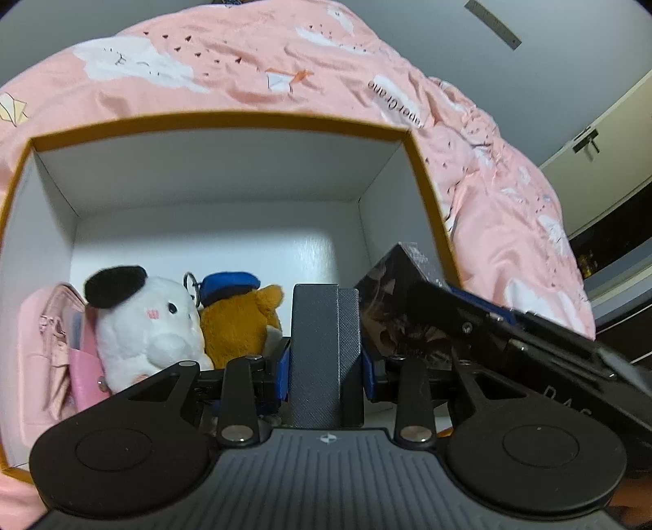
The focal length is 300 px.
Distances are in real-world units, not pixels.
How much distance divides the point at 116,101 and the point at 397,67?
74.6 centimetres

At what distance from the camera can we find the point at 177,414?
0.204 feet

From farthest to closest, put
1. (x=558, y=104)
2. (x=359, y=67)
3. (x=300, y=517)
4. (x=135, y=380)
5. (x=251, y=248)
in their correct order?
(x=558, y=104), (x=359, y=67), (x=251, y=248), (x=135, y=380), (x=300, y=517)

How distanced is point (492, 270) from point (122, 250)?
0.488m

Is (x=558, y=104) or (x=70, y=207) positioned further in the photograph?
(x=558, y=104)

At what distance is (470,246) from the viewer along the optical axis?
437 mm

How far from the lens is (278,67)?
0.474 metres

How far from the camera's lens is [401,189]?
0.795 ft

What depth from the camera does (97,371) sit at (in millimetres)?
138

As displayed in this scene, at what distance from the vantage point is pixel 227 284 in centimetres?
19.5

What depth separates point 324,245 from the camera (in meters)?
0.294

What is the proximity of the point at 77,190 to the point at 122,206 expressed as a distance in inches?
2.01

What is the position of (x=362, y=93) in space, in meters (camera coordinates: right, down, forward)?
(0.074, -0.381, 0.567)

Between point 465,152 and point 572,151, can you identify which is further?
point 572,151

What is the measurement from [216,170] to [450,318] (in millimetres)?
204

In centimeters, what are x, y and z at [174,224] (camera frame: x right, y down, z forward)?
(-13.9, -4.3, 25.1)

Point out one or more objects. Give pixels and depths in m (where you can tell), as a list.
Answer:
- black ear (115, 287): 0.142 m
- blue cap (231, 285): 0.195 m
- dark grey textured case (322, 322): 0.141 m
- orange-rimmed white box (228, 122): 0.183 m
- pink pouch (49, 338)

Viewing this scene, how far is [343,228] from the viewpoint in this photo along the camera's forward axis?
0.306 meters
